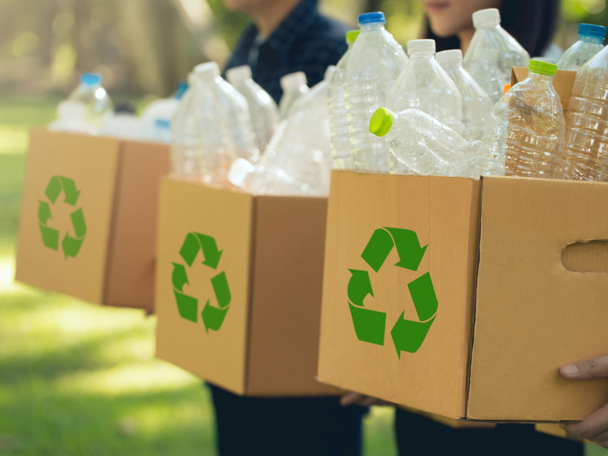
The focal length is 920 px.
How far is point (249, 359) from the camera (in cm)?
121.5
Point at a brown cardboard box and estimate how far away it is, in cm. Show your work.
Location: (240, 288)
Edge pixels: (209, 186), (273, 395)
Span in the image = √((273 - 209)² + (395 - 186)²) = 219 px
True span ≈ 29.5 cm
Depth = focal length × true span / span in the image = 920 × 29.5 / 219 = 123.9 cm
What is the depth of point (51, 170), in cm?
152.5
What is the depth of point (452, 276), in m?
0.973
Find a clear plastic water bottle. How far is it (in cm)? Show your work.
Location: (370, 88)
Edge pixels: (364, 169), (376, 12)
Span in the image = √((376 - 364)² + (169 - 12)²) = 157 px
True span ≈ 20.2 cm
Depth = focal length × true span / span in the image = 920 × 20.2 / 157 = 118.4 cm
